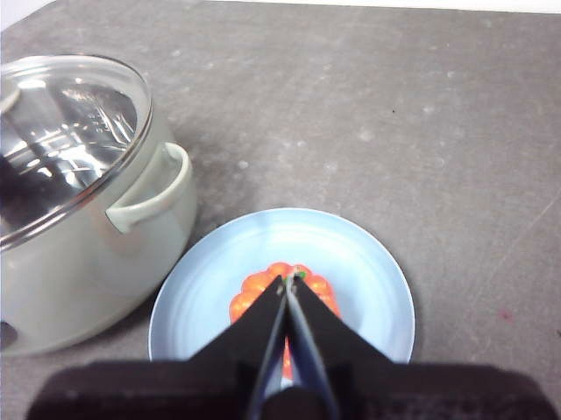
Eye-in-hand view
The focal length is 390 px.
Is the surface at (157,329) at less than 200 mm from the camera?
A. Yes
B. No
B.
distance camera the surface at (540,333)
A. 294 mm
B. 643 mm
A.
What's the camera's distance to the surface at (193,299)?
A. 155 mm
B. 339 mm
B.
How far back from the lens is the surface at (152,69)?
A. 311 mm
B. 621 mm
B.
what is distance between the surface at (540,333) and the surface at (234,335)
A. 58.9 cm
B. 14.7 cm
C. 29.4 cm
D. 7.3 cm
C.
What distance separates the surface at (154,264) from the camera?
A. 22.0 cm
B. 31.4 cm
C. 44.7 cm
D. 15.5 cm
B.
